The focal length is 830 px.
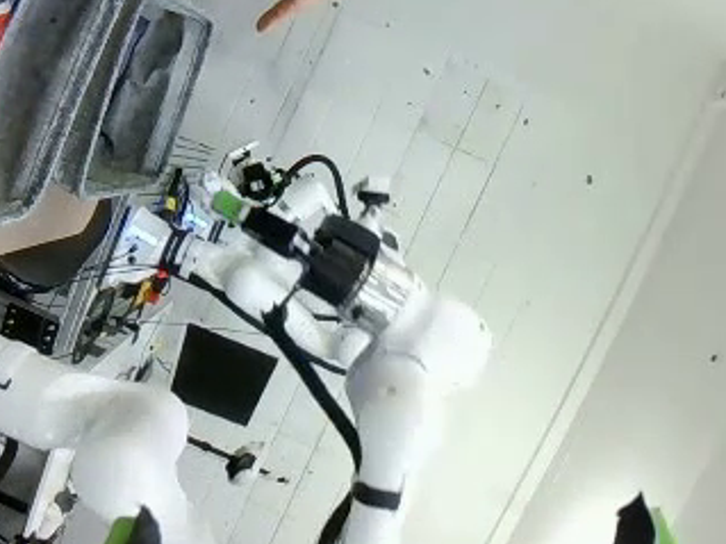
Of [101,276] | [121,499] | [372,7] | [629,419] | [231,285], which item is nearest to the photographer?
[121,499]

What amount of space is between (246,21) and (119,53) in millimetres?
3217

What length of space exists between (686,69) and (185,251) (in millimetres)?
2802

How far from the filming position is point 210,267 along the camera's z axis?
218.5cm

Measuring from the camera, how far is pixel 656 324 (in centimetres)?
348.0

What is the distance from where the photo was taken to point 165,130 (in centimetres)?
98.9

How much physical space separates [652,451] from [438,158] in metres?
1.666

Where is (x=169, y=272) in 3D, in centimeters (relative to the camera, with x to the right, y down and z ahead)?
(-52.6, -0.2, 220.9)

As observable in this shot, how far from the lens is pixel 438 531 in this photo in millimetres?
3973

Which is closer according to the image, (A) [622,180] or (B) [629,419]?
(B) [629,419]

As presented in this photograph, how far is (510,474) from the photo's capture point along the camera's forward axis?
13.020 ft

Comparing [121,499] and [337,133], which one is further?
[337,133]

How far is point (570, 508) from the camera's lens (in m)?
3.453

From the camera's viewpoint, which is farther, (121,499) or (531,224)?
(531,224)

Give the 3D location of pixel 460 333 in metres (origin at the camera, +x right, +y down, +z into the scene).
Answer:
(0.107, 0.066, 0.893)

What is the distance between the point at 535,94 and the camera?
3834 mm

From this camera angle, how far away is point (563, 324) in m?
3.929

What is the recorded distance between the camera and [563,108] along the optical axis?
151.23 inches

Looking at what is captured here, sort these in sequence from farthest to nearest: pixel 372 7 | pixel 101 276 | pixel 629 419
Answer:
pixel 372 7
pixel 629 419
pixel 101 276

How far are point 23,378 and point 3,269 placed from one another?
25.65 inches

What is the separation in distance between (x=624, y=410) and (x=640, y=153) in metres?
1.282

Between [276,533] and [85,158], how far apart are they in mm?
3346

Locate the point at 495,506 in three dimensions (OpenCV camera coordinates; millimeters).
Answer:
(664, 1164, 3974)
